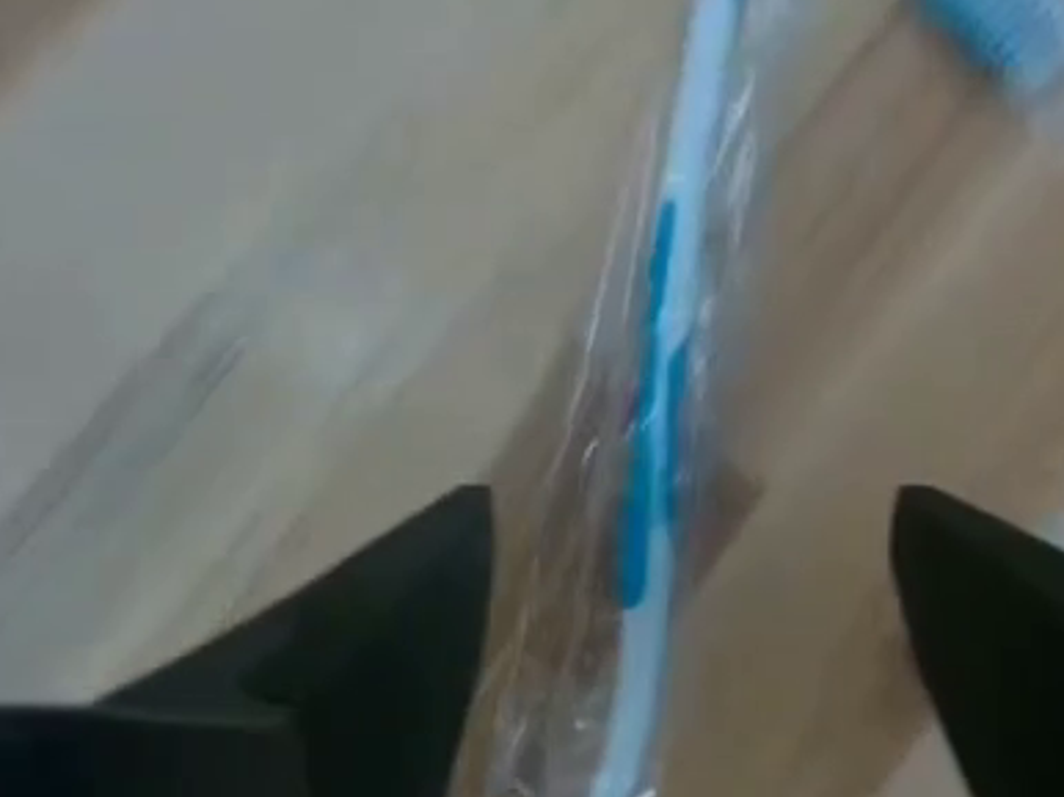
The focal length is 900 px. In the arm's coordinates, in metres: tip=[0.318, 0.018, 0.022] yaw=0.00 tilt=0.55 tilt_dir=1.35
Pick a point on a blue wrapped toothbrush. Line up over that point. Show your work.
Blue wrapped toothbrush: at (665, 376)
Spot straight below the gripper: (664, 515)
Offset right in the image ≈ 0.000 m
Offset up in the image ≈ 0.023 m
Image right, in the arm's axes = (cos(yaw), sin(yaw)) = (cos(0.00), sin(0.00)) = (1.000, 0.000)
Image up, in the arm's axes = (-sin(yaw), cos(yaw)) = (0.000, 1.000)
Move = offset right × image right + offset up × image up = 0.000 × (1.000, 0.000) + 0.023 × (0.000, 1.000) = (0.000, 0.023) m
Target = tip + move = (0.318, 0.018) + (0.000, 0.023) = (0.318, 0.041) m
Distance to move = √(0.000² + 0.023²) = 0.023 m
Lined up before moving (within 0.02 m)? 0.023 ≥ 0.02, so no
